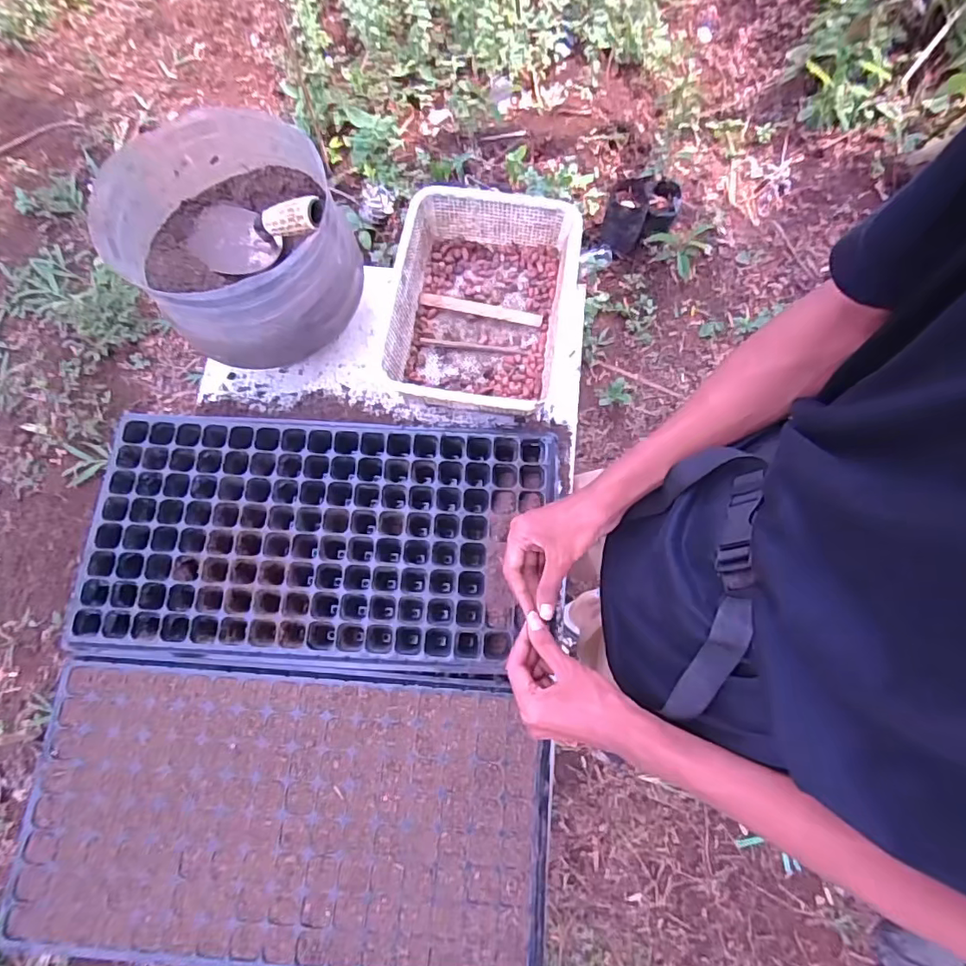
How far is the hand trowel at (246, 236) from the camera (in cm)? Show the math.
Edge pixels: (186, 239), (317, 227)
Real size ≈ 15.1 cm
Apparent size = sqrt((317 - 186)^2 + (239 - 227)^2) = 132 px
Focal length ≈ 540 px
Distance = focal length * real size / apparent size = 540 * 15.1 / 132 = 61.8 cm
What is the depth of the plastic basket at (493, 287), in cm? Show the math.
Edge pixels: (496, 190), (465, 407)
Real size ≈ 28.0 cm
Apparent size = sqrt((496 - 465)^2 + (407 - 190)^2) = 219 px
Distance = focal length * real size / apparent size = 540 * 28.0 / 219 = 69.0 cm
